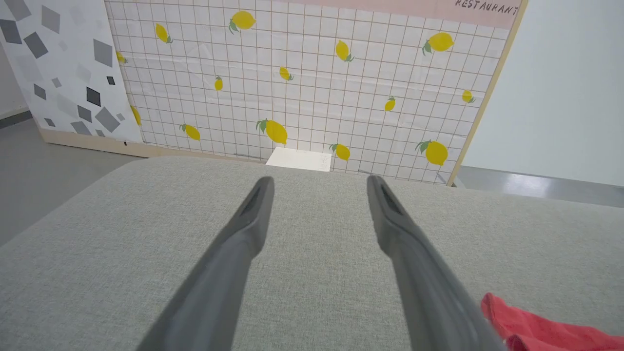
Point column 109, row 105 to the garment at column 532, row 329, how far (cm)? 129.7
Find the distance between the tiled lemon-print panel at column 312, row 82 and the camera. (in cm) 79.6
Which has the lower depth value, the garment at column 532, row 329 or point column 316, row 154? garment at column 532, row 329
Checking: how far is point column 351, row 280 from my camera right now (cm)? 22.2
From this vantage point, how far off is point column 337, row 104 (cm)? 82.3
